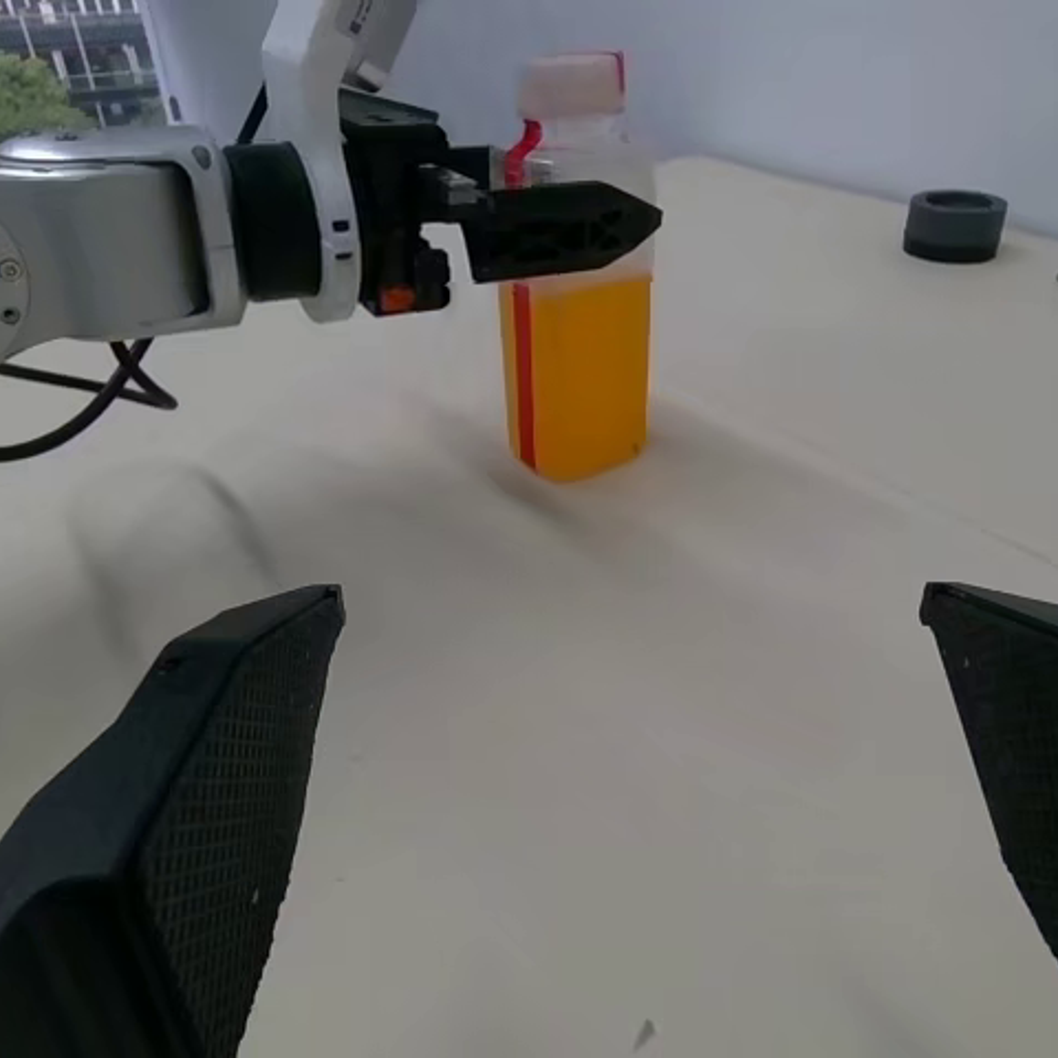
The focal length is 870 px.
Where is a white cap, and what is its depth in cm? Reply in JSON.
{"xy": [565, 87], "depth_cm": 30.3}
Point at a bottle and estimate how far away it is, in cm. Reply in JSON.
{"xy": [574, 329], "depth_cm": 34.4}
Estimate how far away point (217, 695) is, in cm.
7.1
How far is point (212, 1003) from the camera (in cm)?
6.6
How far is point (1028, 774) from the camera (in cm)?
8.2
